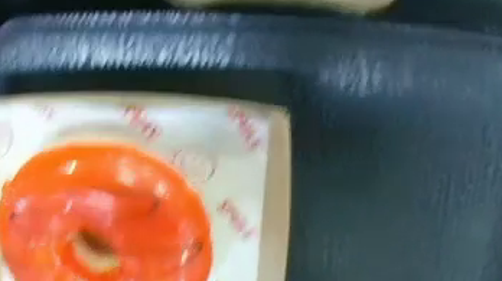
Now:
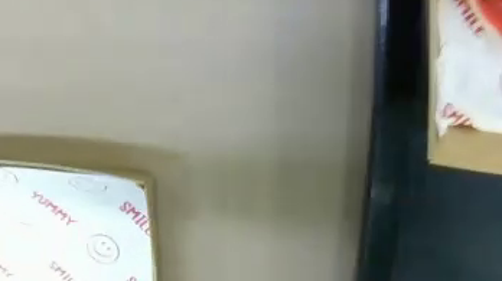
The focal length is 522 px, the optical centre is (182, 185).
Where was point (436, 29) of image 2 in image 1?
out of view
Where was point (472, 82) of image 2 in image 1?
out of view
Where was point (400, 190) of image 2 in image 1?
out of view
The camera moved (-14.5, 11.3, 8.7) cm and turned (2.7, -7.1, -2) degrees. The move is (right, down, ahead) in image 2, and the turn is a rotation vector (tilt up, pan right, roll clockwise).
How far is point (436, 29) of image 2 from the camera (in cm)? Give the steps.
Same point in image 1: out of view, so can't triangulate
Depth by eye ≈ 15.2 cm
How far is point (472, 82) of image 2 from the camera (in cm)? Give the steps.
Same point in image 1: out of view, so can't triangulate
Depth by eye ≈ 16.8 cm
